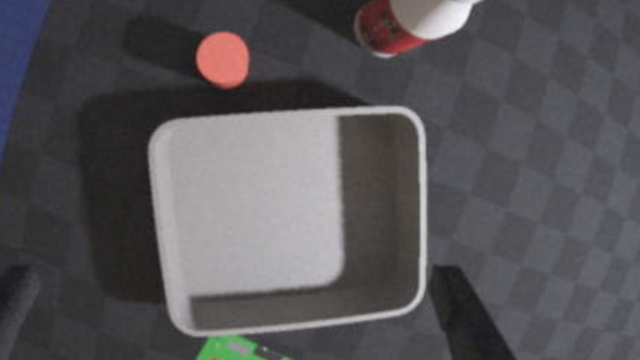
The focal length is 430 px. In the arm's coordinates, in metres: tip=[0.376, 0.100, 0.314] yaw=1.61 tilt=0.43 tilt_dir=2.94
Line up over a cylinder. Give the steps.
Cylinder: at (222, 60)
Spot straight below the gripper: (237, 162)
Error right in the picture: about -0.008 m
Error up in the picture: about 0.080 m
Picture right, in the arm's axes = (cos(yaw), sin(yaw)) = (cos(1.61), sin(1.61)) = (-0.039, 0.999)
Picture up, in the arm's axes = (-sin(yaw), cos(yaw)) = (-0.999, -0.039)
Move = error right * picture right + error up * picture up = -0.008 * (-0.039, 0.999) + 0.080 * (-0.999, -0.039) = (-0.080, -0.011) m
New position = tip + move = (0.376, 0.100) + (-0.080, -0.011) = (0.296, 0.089) m
Distance to move = sqrt((-0.080)^2 + (-0.011)^2) = 0.081 m
Lined up before moving (within 0.02 m)? 0.081 >= 0.02, so no
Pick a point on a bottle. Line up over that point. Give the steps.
Bottle: at (422, 3)
Spot straight below the gripper: (237, 162)
Error right in the picture: about 0.114 m
Error up in the picture: about 0.107 m
Picture right, in the arm's axes = (cos(yaw), sin(yaw)) = (cos(1.61), sin(1.61)) = (-0.039, 0.999)
Picture up, in the arm's axes = (-sin(yaw), cos(yaw)) = (-0.999, -0.039)
Move = error right * picture right + error up * picture up = 0.114 * (-0.039, 0.999) + 0.107 * (-0.999, -0.039) = (-0.111, 0.110) m
New position = tip + move = (0.376, 0.100) + (-0.111, 0.110) = (0.265, 0.210) m
Distance to move = sqrt((-0.111)^2 + 0.110^2) = 0.156 m
Lined up before moving (within 0.02 m)? 0.156 >= 0.02, so no
